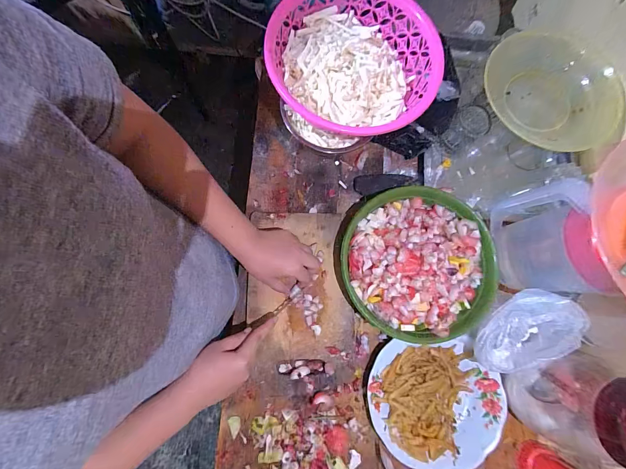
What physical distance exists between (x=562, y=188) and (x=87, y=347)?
19.99 inches

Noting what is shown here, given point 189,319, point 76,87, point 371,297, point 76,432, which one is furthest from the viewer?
point 371,297

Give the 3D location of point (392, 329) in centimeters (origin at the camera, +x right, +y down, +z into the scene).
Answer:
(12.2, 14.6, 48.6)

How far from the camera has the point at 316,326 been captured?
20.71 inches

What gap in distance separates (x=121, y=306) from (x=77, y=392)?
0.182ft

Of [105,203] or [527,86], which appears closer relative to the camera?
[105,203]

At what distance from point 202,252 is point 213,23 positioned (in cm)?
122.4

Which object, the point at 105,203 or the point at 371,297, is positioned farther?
the point at 371,297

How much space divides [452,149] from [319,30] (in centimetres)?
32.0

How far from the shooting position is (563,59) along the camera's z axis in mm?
515

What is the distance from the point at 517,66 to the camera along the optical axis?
534mm

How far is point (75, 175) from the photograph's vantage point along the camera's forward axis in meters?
0.19

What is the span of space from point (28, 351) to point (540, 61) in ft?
2.45

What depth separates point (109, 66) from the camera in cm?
27.5

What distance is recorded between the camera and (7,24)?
18.4 cm

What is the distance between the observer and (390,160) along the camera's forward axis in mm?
607

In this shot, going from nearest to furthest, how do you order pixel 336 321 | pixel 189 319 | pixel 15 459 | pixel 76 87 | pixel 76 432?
pixel 15 459
pixel 76 432
pixel 76 87
pixel 189 319
pixel 336 321

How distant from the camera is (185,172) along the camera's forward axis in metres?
0.37

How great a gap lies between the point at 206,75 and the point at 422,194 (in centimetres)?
125.0

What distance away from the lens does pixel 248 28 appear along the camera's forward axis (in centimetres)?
128.3

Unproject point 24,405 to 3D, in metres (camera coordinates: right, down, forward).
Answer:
(-0.165, 0.097, 0.177)

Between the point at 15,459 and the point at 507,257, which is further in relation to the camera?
the point at 507,257

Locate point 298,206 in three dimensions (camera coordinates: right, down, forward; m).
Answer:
(-0.026, -0.053, 0.575)
